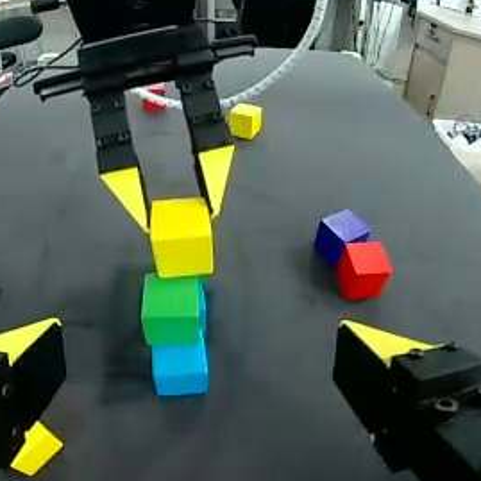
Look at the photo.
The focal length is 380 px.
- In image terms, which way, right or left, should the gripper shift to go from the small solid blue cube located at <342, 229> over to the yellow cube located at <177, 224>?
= left
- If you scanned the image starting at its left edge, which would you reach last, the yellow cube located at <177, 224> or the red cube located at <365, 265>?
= the red cube
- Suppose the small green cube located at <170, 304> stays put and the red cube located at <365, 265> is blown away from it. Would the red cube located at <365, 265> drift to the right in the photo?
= yes
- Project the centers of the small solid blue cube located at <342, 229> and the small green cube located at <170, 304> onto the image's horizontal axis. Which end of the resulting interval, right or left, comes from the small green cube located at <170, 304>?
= left
